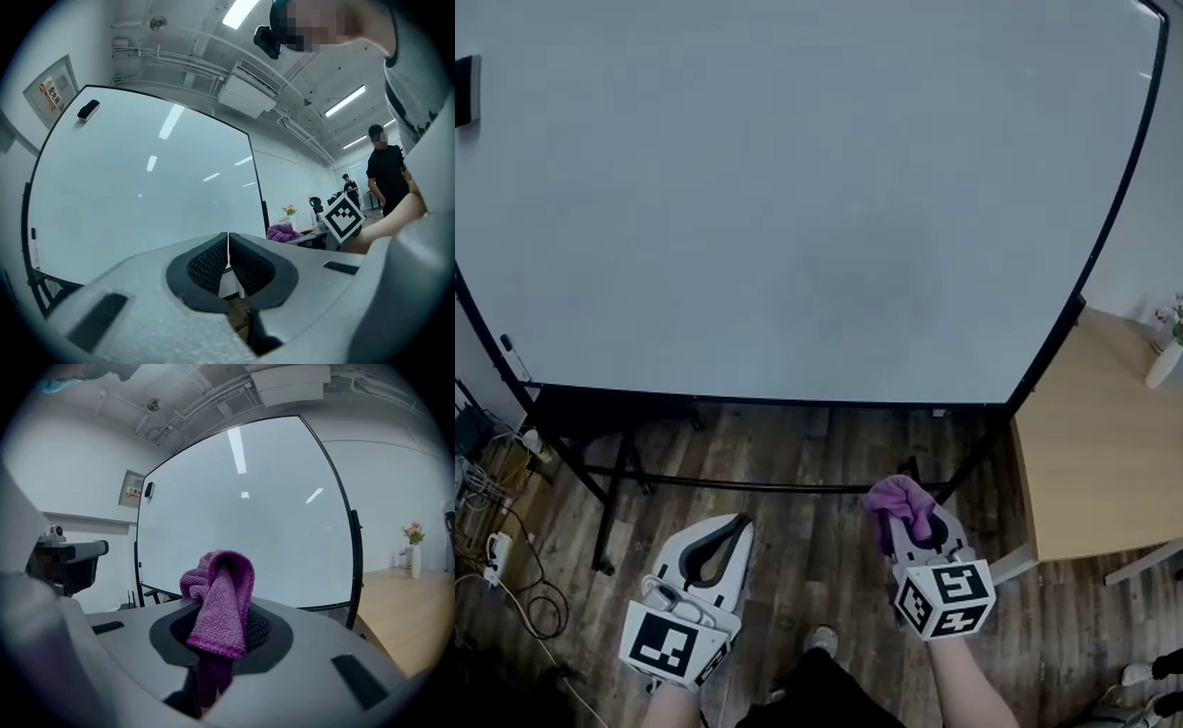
Question: Estimate the distance between the camera and the whiteboard @ [143, 192].
a: 0.15 metres b: 0.22 metres c: 0.32 metres
Answer: c: 0.32 metres

Question: Point [180, 237] is how far from the camera?
a: 0.57 metres b: 0.22 metres c: 0.35 metres
Answer: c: 0.35 metres

Question: From this vantage point, how far off is point [259, 155]?
a: 2.00 metres b: 1.35 metres
Answer: a: 2.00 metres

Question: Depth estimate for point [268, 197], please.
a: 0.96 metres b: 1.78 metres c: 3.32 metres
Answer: b: 1.78 metres

Question: Which sits in front relative to the camera, point [191, 92] or point [285, 187]?
a: point [285, 187] b: point [191, 92]
Answer: b: point [191, 92]

Question: Work out how far point [262, 119] is from the camera's viewpoint.
a: 2.46 metres b: 1.61 metres c: 1.06 metres d: 3.75 metres
Answer: a: 2.46 metres

